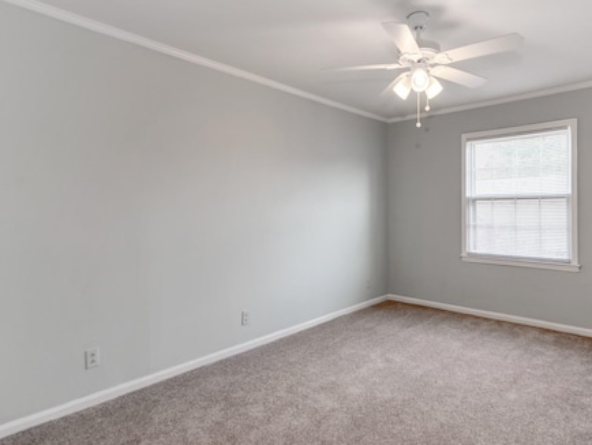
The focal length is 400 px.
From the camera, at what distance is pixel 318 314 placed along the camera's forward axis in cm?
439

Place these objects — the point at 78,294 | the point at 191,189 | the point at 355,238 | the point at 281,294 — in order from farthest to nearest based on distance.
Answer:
the point at 355,238 > the point at 281,294 > the point at 191,189 > the point at 78,294

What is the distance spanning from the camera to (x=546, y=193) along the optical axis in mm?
3843

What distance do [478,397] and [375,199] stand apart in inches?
118

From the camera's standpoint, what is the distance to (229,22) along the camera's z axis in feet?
9.01

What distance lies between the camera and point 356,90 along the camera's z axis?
4112mm

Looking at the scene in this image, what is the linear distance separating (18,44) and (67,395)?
2141 mm

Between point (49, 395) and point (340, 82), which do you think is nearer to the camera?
point (49, 395)

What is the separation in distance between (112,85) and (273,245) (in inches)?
72.7

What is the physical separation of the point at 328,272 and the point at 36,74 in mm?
3031

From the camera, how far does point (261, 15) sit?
262 cm

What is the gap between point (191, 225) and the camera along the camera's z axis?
3.36 meters

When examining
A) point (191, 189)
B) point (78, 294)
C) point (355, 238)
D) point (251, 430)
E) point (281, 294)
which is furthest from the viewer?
point (355, 238)

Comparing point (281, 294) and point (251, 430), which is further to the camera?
point (281, 294)

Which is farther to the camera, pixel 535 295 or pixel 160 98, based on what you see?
pixel 535 295

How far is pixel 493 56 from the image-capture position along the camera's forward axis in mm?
3008

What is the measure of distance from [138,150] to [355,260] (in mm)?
2761

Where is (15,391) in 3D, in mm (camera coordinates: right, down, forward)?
(-1598, 984, 2542)

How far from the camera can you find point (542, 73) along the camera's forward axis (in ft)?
10.9

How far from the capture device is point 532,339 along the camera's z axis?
3531 millimetres

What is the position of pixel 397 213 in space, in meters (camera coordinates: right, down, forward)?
(1.39, -0.12, 5.19)

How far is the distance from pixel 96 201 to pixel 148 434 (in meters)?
1.51

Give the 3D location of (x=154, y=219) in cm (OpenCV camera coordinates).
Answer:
(-102, -2, 315)
